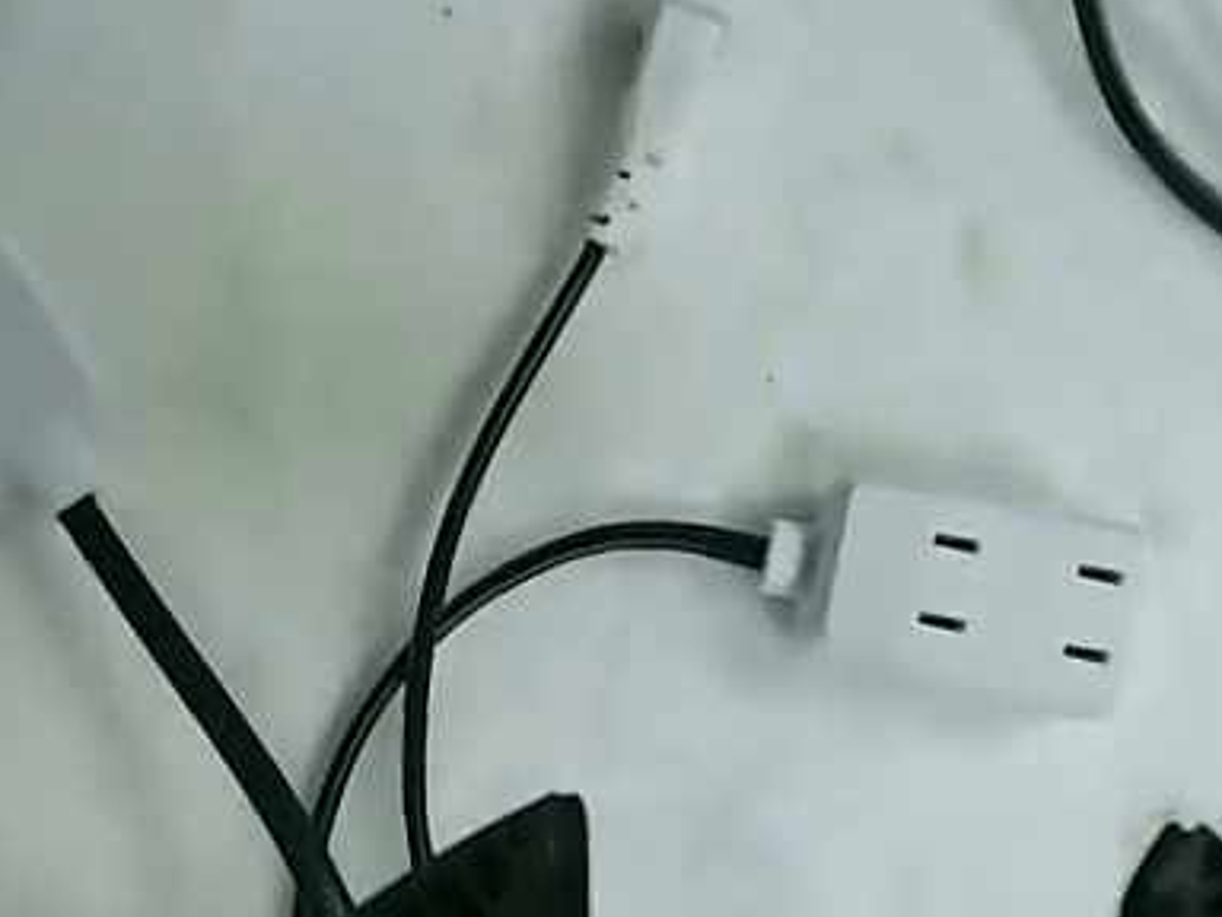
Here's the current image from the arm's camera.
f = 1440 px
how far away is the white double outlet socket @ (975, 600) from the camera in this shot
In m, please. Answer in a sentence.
The white double outlet socket @ (975, 600) sits 0.207 m from the camera.
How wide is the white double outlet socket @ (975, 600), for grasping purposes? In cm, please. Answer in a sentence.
To fit around the white double outlet socket @ (975, 600), the fingers should spread 2.8 cm.
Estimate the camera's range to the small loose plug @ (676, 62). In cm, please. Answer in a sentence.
The small loose plug @ (676, 62) sits 20.4 cm from the camera.
